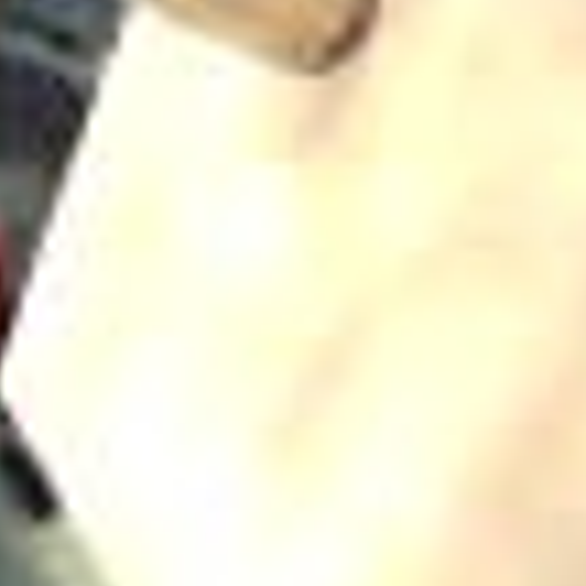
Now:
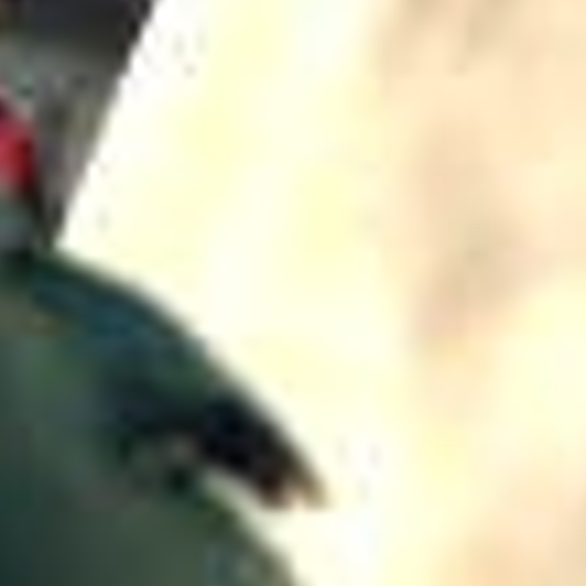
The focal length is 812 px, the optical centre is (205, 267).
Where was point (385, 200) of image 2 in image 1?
[273, 263]
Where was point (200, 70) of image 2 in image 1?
[130, 171]
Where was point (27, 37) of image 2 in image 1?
out of view
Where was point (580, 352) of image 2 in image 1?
[418, 363]
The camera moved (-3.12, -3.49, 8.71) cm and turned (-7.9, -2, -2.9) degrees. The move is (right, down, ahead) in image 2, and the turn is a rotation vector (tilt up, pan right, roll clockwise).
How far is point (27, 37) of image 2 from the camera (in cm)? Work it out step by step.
Match in image 1: out of view, so can't triangulate
Depth ≈ 230.6 cm
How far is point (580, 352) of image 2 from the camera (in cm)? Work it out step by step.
Match in image 1: (418, 363)
Lens distortion: too large to triangulate
Depth ≈ 30.3 cm
